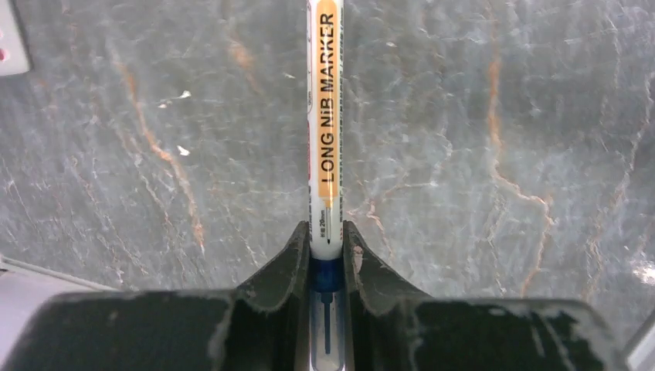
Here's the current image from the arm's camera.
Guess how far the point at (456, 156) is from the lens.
235 mm.

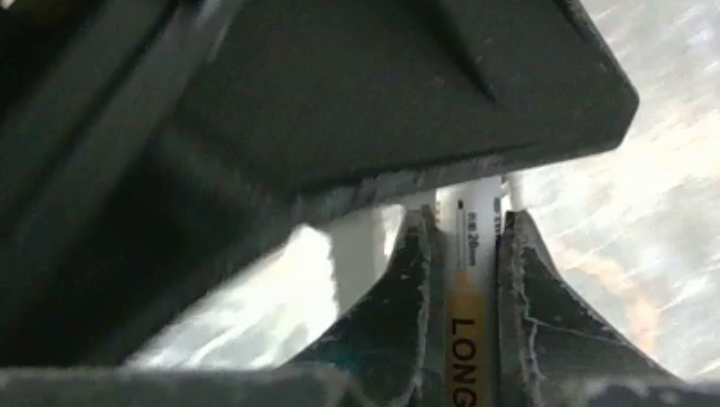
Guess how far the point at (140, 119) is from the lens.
78 mm.

